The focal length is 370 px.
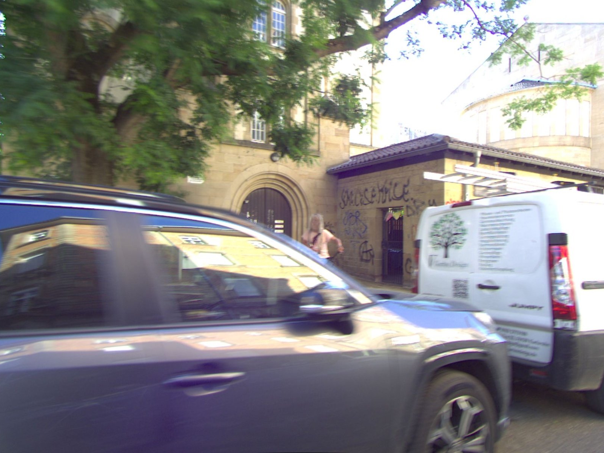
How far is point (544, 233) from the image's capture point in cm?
309

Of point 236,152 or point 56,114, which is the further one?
point 236,152

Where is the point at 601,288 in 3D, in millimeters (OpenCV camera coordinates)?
(2519, 498, 3093)

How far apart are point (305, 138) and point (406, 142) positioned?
3.98 metres

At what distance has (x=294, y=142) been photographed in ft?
21.7

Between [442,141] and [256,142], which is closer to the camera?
[442,141]

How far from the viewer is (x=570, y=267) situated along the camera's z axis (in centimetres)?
297

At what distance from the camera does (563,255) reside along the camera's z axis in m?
2.99

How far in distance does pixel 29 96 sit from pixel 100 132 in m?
1.65

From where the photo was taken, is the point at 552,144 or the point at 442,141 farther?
the point at 552,144

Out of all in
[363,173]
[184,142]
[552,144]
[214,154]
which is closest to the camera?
[184,142]

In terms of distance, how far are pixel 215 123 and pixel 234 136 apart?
6.07m

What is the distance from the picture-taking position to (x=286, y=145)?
6.99 metres

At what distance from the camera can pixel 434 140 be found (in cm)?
842

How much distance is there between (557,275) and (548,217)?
47 centimetres

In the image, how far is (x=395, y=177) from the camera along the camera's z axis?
33.1ft

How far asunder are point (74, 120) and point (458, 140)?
7554mm

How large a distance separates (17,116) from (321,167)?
388 inches

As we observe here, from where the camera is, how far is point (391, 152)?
9719 mm

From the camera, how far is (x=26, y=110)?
3.05m

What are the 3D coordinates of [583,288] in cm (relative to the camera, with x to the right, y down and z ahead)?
(229, 49, 300)

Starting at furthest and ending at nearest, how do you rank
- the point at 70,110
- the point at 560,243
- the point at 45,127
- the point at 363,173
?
the point at 363,173
the point at 70,110
the point at 45,127
the point at 560,243

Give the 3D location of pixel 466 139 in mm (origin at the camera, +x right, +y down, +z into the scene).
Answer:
(3887, -1985, 8765)
